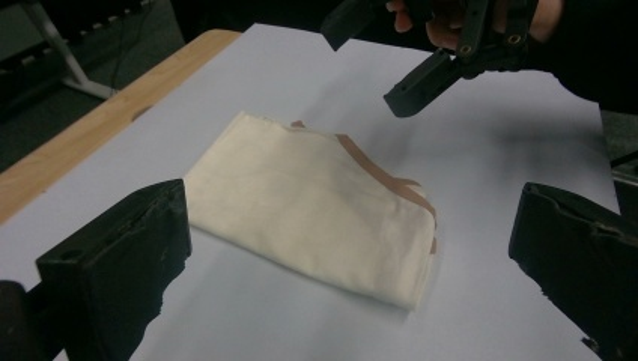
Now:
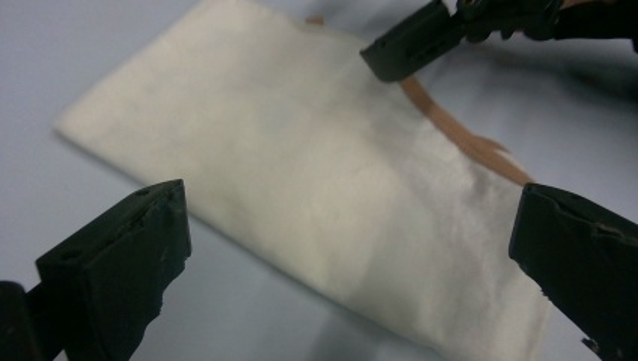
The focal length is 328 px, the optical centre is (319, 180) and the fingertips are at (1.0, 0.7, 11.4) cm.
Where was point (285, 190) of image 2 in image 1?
[287, 225]
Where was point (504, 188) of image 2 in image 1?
[409, 207]
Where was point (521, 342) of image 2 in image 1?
[411, 282]
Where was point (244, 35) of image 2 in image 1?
[255, 140]
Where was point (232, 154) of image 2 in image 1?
[256, 209]
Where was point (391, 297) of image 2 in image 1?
[347, 271]
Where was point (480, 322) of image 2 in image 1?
[391, 276]
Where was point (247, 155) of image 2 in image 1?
[265, 209]
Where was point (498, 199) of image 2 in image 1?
[406, 213]
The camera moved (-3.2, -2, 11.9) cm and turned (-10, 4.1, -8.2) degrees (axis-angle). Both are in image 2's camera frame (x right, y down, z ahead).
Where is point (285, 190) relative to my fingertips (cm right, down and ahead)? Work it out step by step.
Match in image 1: (287, 225)
Lens distortion: small
With the camera's turn undone = (287, 225) rotated by (10, -4.1, 8.2) degrees = (261, 161)
Parallax in y = 161 - 190 = -29 px
Pixels from centre = 161 - 180 = -19 px
Depth = (focal length × move down - pixels from centre × move ahead) / parallax = (328 × (-2) - (-19) × 11.9) / (-29) = (-656 - (-226.1)) / (-29) = -429.9 / (-29) = 14.8 cm
Right of the camera = (x - centre x) × depth / focal length = (285 - 319) × 14.8 / 328 = -1.5 cm
Down from the camera = (y - centre y) × depth / focal length = (190 - 180) × 14.8 / 328 = 0.5 cm
Offset = (right, down, depth) - fingertips = (-1.5, 0.5, 14.8) - (1.0, 0.7, 11.4) = (-2.5, -0.2, 3.4) cm
Between the fingers? no
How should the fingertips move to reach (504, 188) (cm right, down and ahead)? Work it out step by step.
Match in image 1: (409, 207)
Lens distortion: small
With the camera's turn undone = (409, 207) rotated by (10, -4.1, 8.2) degrees = (383, 161)
Parallax in x = 383 - 504 = -121 px
Pixels from centre = 383 - 319 = 64 px
Depth = (focal length × move right - pixels from centre × move ahead) / parallax = (328 × (-3.2) - 64 × 11.9) / (-121) = (-1049.6 - 761.6) / (-121) = -1811.2 / (-121) = 15.0 cm
Right of the camera = (x - centre x) × depth / focal length = (504 - 319) × 15.0 / 328 = 8.5 cm
Down from the camera = (y - centre y) × depth / focal length = (188 - 180) × 15.0 / 328 = 0.4 cm
Offset = (right, down, depth) - fingertips = (8.5, 0.4, 15.0) - (1.0, 0.7, 11.4) = (7.5, -0.3, 3.6) cm
Between the fingers? no
